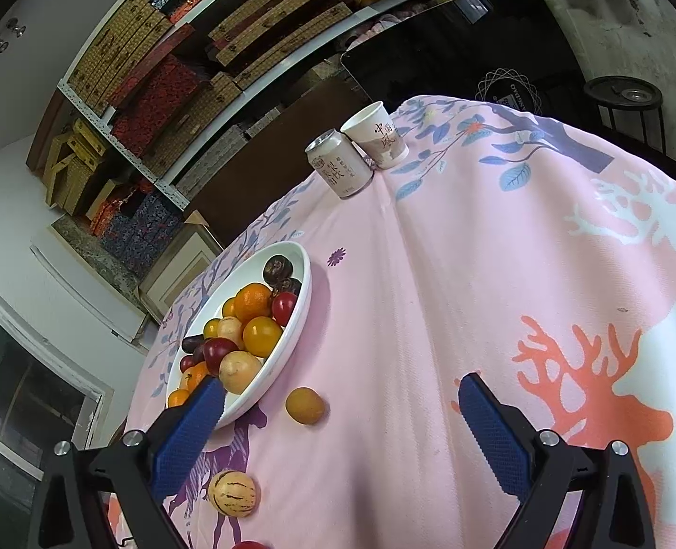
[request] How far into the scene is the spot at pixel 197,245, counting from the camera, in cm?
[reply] Around 122.3 cm.
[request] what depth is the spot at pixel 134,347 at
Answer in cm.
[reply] The spot at pixel 134,347 sits about 126.1 cm away.
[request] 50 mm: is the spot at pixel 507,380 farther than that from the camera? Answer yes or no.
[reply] yes
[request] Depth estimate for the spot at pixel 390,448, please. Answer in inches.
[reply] It's roughly 5.6 in from the lens.
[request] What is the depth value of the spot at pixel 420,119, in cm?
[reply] Looks like 43.7 cm.
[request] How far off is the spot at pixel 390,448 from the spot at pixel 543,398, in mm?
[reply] Close to 88 mm.
